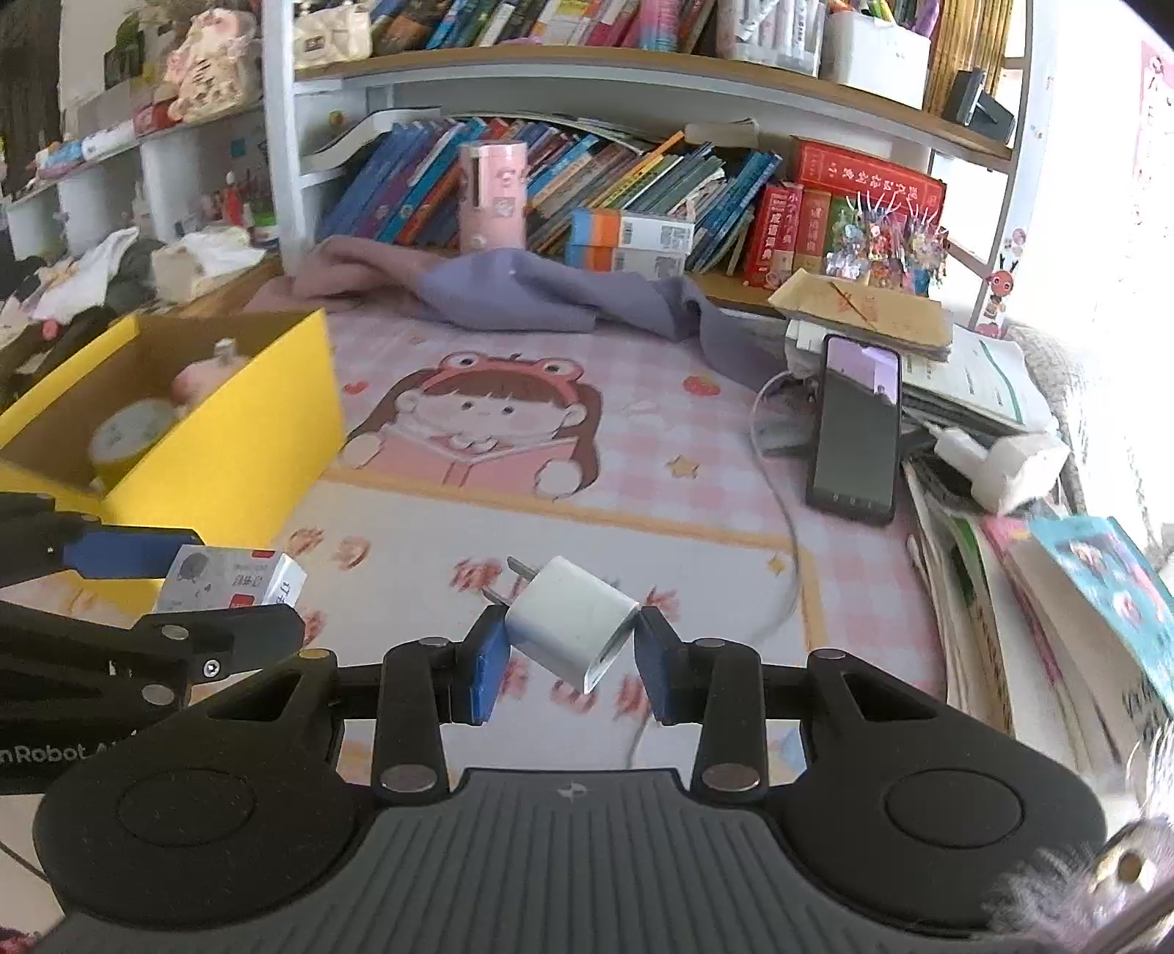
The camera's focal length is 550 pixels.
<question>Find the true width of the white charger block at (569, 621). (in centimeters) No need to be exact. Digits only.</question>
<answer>3</answer>
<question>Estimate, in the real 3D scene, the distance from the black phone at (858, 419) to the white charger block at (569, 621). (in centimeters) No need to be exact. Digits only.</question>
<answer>36</answer>
